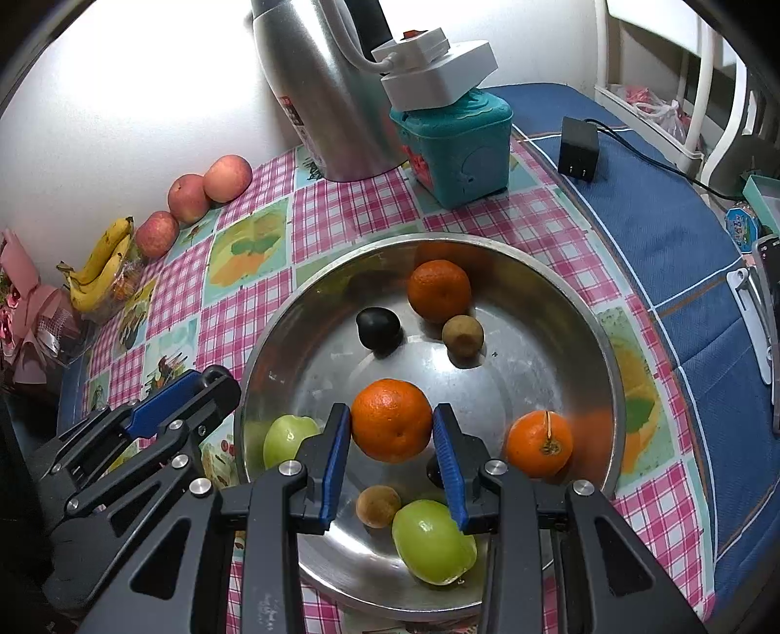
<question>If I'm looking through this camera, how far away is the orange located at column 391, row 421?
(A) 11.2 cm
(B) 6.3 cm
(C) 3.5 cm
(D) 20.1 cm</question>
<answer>A</answer>
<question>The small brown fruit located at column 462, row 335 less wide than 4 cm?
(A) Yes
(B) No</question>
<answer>A</answer>
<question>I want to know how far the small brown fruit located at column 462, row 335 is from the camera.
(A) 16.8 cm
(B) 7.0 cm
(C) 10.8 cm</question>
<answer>A</answer>
